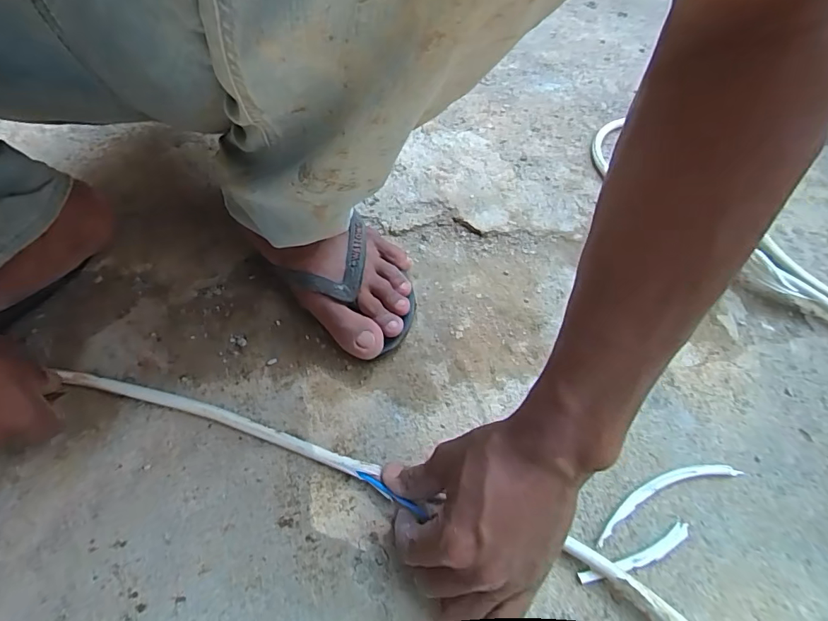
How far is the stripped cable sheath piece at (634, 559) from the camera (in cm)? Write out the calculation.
Edge pixels: (581, 584), (689, 528)
Physical size ≈ 8.9 cm
Apparent size = √((689 − 581)² + (584 − 528)²) = 122 px
Focal length ≈ 450 px
Distance = focal length × physical size ÷ apparent size = 450 × 8.9 ÷ 122 = 32.8 cm
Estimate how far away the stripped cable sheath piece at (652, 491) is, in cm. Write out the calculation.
Edge pixels: (596, 545), (742, 471)
Physical size ≈ 12.8 cm
Apparent size = √((742 − 596)² + (545 − 471)²) = 164 px
Distance = focal length × physical size ÷ apparent size = 450 × 12.8 ÷ 164 = 35.1 cm
